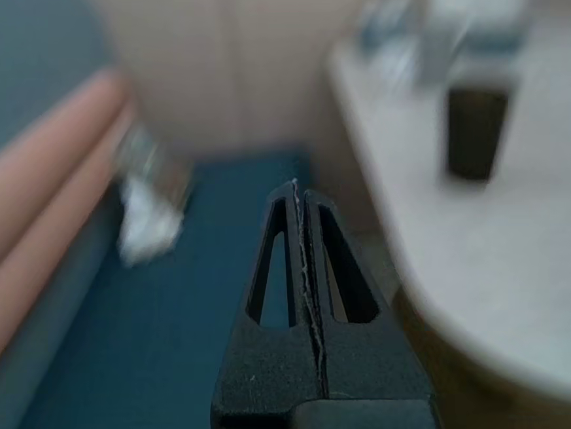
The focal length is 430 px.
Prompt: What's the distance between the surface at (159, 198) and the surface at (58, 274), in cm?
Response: 30.7 centimetres

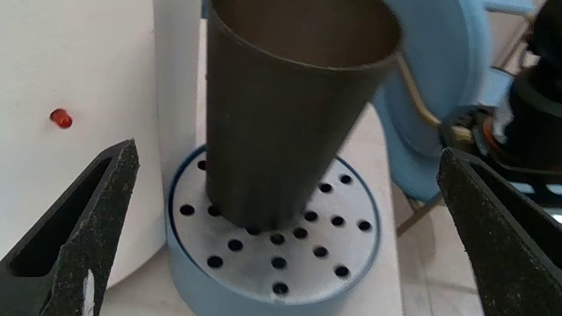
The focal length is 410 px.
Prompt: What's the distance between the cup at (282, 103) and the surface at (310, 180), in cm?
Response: 5.7 centimetres

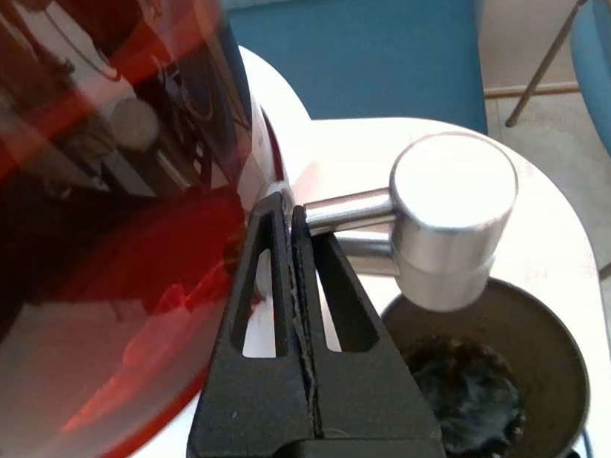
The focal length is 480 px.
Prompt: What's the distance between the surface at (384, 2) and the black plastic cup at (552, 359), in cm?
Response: 102.7 centimetres

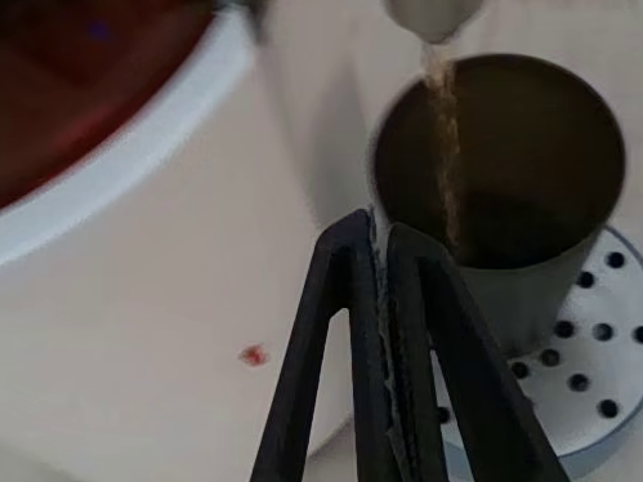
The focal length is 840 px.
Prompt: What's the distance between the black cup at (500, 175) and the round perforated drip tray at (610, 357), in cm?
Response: 9.6 centimetres

